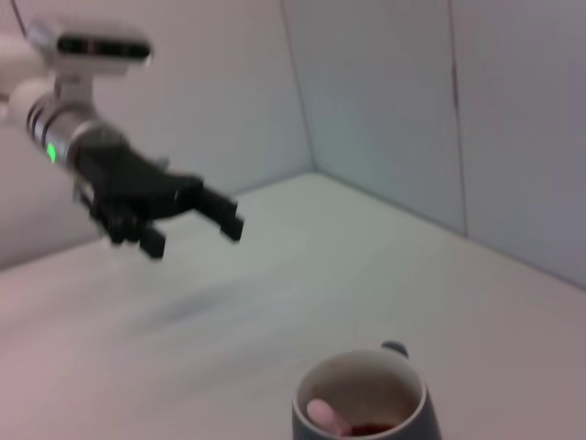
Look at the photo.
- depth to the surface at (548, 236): 21.5 inches.
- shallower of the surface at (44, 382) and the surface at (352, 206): The surface at (44, 382).
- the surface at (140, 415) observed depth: 18.7 inches.
